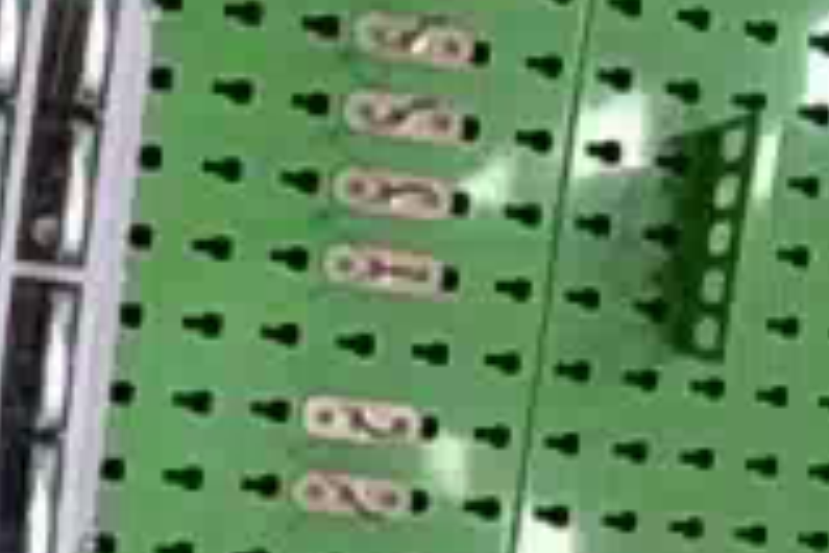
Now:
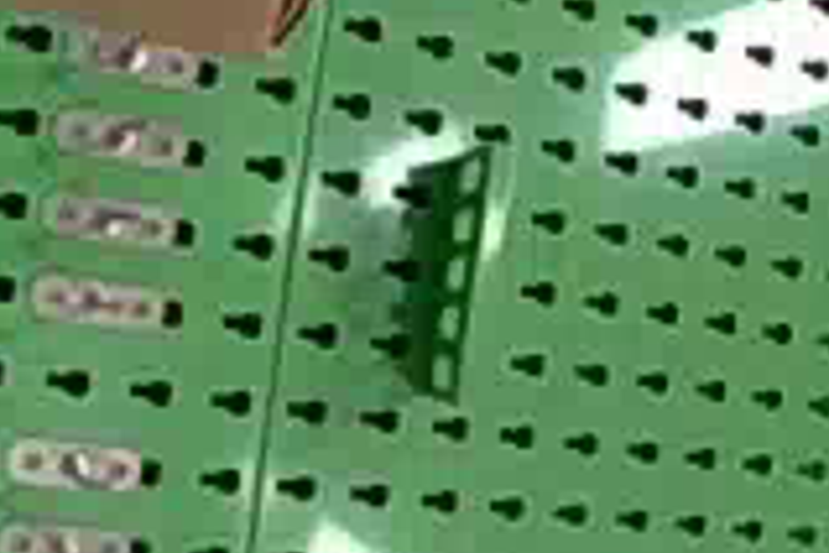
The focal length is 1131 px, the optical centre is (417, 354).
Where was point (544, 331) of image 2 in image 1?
[801, 293]
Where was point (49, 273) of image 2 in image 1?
[339, 243]
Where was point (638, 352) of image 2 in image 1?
out of view
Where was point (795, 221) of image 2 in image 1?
out of view
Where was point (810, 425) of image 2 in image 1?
out of view
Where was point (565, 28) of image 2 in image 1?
out of view
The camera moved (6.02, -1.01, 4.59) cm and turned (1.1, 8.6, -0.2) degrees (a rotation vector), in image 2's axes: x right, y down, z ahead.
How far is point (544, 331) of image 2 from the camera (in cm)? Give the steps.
Same point in image 1: (801, 293)
Lens distortion: small
Without the rotation = (801, 293) rotated by (-1.1, -8.6, 0.2) degrees = (619, 318)
Parallax in x = 619 - 544 = 75 px
Pixels from centre = 619 - 417 = 202 px
Depth = (focal length * move right - pixels from centre * move ahead) / parallax = (1131 * 6.02 - 202 * 4.59) / 75 = (6808.62 - 927.18) / 75 = 5881.44 / 75 = 78.4 cm
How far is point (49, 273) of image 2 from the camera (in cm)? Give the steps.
Same point in image 1: (339, 243)
Lens distortion: small
Without the rotation = (339, 243) rotated by (-1.1, -8.6, 0.2) degrees = (166, 262)
Parallax in x = 166 - 49 = 117 px
Pixels from centre = 166 - 417 = -251 px
Depth = (focal length * move right - pixels from centre * move ahead) / parallax = (1131 * 6.02 - (-251) * 4.59) / 117 = (6808.62 - (-1152.09)) / 117 = 7960.71 / 117 = 68.0 cm
